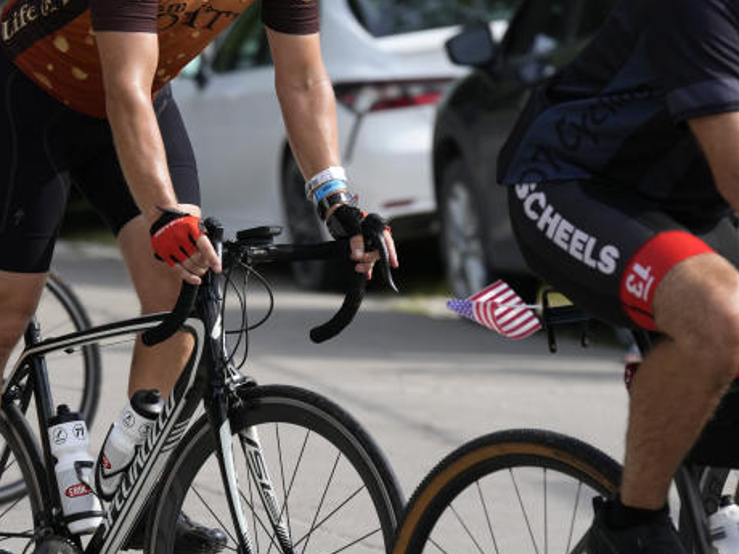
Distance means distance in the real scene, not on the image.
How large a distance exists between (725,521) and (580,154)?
753mm

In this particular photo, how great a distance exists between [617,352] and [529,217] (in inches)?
418

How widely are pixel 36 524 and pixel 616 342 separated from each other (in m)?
9.89

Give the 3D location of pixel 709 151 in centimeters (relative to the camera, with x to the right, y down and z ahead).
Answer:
(57, -21, 746)

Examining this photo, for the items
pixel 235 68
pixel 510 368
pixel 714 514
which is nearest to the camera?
pixel 714 514

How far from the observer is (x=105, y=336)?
911 centimetres

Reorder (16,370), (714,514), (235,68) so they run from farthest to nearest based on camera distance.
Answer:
(235,68) > (16,370) > (714,514)

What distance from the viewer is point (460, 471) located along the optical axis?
8.08 m

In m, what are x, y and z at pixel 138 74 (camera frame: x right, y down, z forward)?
(-0.46, -0.40, 8.76)

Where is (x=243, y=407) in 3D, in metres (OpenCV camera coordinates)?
(-0.25, 0.26, 8.73)

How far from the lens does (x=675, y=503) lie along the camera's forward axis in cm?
833

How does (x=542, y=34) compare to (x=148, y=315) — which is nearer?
(x=148, y=315)

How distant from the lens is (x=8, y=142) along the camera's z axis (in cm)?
950

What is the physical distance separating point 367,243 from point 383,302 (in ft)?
42.8

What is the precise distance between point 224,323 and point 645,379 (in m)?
1.53

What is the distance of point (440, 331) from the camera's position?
786 inches

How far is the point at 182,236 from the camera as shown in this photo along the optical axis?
8306mm

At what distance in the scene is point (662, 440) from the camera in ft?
24.6

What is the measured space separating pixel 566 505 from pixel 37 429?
1.86m

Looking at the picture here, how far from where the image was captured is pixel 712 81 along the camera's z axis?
293 inches

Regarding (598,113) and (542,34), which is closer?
(598,113)

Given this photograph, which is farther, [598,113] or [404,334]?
[404,334]

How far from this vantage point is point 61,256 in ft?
85.1
